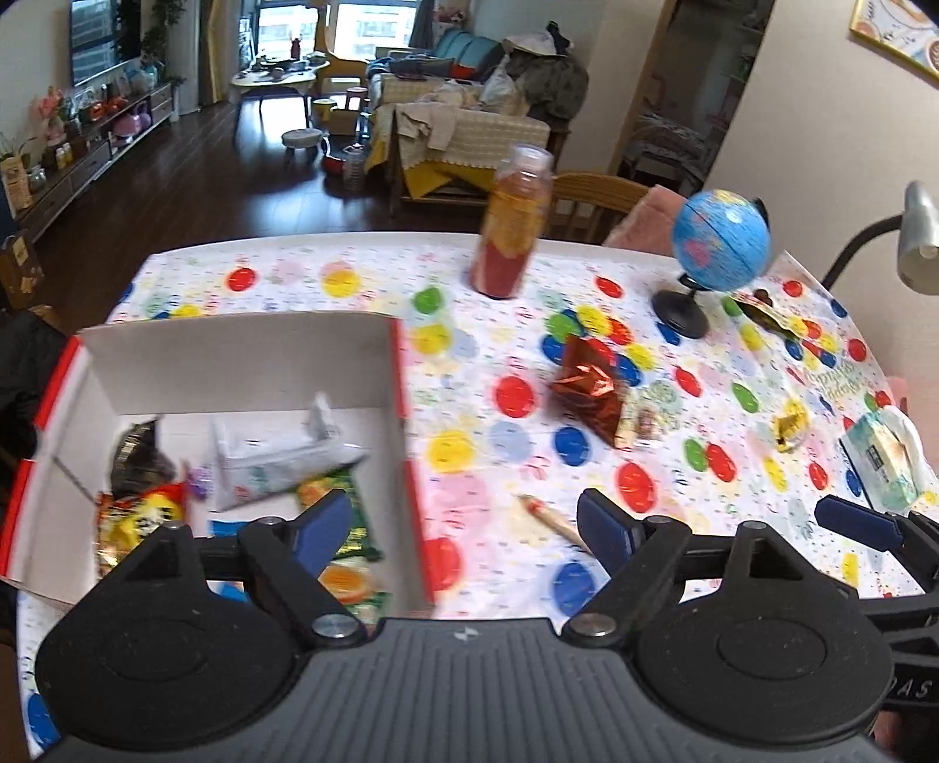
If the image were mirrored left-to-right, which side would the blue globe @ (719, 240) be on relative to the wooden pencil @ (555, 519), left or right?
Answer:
Left.
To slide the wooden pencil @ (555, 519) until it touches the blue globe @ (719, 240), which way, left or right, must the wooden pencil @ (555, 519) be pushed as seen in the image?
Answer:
Right.
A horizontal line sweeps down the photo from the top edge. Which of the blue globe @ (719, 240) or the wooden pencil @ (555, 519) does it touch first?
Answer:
The blue globe.
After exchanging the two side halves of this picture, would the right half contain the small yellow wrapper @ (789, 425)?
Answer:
No.
